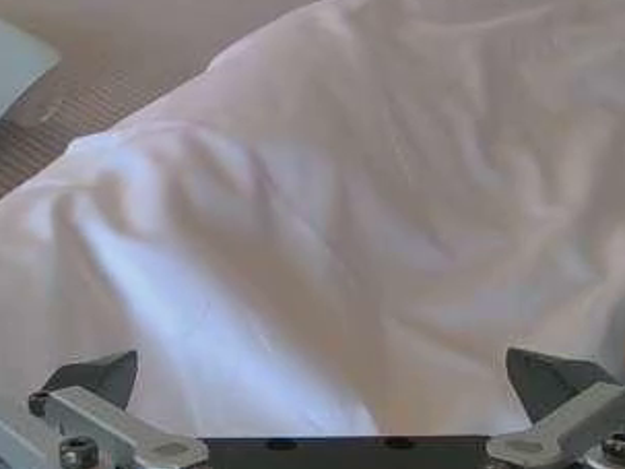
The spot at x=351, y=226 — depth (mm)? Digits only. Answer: 403
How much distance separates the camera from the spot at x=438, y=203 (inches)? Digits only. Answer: 18.0
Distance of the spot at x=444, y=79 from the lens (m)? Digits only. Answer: 0.549
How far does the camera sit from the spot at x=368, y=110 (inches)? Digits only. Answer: 18.3
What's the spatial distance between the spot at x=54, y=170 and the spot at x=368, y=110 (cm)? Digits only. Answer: 17.9
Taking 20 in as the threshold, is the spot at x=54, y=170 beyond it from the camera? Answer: nope
